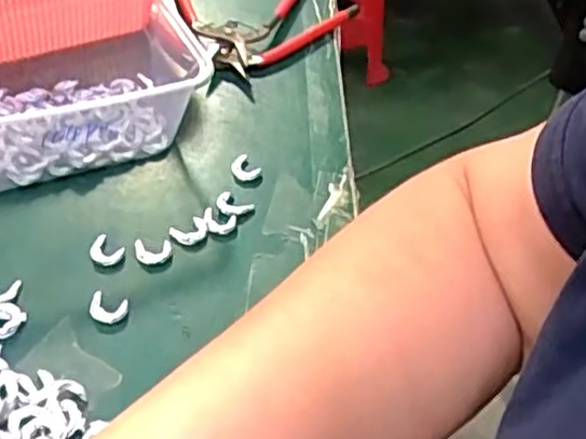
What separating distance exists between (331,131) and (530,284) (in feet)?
0.634

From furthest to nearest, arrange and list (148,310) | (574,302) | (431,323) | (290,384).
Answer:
(148,310) > (431,323) > (290,384) > (574,302)

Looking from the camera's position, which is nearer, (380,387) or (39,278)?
(380,387)

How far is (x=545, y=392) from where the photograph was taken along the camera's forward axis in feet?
0.769

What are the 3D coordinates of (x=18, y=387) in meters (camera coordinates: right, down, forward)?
(-0.117, 0.072, 0.313)

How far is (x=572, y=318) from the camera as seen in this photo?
22.9 cm

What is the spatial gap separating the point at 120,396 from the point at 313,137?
20.2 cm

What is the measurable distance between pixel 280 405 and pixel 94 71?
0.297m

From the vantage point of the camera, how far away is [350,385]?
0.261 m

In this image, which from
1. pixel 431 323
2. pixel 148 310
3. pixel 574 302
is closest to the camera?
pixel 574 302

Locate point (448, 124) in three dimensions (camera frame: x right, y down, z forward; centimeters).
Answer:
(33.6, -20.7, 161.7)

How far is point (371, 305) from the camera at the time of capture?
11.07 inches

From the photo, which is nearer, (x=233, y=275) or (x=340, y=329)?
(x=340, y=329)

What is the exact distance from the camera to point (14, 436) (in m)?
0.298

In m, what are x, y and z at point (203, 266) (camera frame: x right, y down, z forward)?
(-0.045, 0.024, 0.369)

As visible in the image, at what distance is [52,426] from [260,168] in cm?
18.2

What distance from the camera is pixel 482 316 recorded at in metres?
0.294

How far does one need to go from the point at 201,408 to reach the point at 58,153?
0.704 ft

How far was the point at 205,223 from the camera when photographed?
0.386 meters

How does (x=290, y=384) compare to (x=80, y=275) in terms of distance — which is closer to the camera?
(x=290, y=384)

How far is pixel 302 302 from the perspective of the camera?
28.3 cm

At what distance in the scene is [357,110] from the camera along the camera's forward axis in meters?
1.577

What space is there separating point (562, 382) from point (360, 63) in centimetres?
148.6
